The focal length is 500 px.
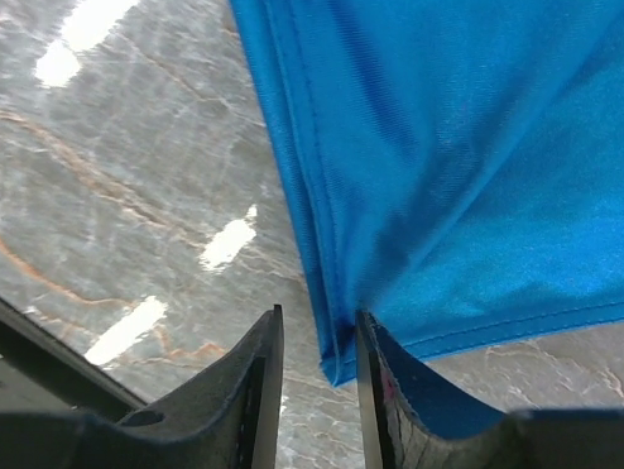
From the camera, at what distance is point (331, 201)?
0.138 meters

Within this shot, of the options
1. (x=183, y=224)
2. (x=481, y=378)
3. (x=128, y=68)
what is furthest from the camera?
(x=481, y=378)

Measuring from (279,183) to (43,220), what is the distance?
0.252 ft

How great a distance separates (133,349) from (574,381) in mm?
164

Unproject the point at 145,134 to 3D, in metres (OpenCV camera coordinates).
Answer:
(-0.048, -0.029, 0.145)

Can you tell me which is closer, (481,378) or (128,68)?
(128,68)

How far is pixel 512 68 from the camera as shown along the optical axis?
0.420 ft

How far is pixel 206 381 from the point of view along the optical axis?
0.091 m

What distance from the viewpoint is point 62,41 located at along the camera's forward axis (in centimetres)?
13.4

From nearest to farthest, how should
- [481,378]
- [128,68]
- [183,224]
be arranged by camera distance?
[128,68] < [183,224] < [481,378]

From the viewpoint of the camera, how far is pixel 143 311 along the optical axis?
17.2cm

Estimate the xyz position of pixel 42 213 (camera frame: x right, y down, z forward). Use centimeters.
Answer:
(-8.5, -0.7, 15.7)

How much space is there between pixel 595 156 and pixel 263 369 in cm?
11.1

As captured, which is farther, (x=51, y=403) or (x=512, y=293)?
(x=51, y=403)

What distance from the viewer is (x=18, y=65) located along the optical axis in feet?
0.450

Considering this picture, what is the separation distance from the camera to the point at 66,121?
144 mm

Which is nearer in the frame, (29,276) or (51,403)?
(29,276)

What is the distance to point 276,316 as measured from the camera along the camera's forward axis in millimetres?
137

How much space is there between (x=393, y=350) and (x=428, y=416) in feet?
0.116

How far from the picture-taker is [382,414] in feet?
0.263

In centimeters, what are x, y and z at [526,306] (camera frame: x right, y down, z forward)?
(7.1, 2.4, 16.1)

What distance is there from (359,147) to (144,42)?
0.208 feet

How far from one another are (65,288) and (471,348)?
140 mm
